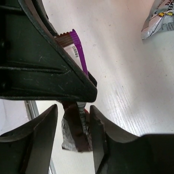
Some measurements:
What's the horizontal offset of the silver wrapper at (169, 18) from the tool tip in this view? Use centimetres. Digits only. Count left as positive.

-12.9

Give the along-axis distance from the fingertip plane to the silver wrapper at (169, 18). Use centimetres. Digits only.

12.3

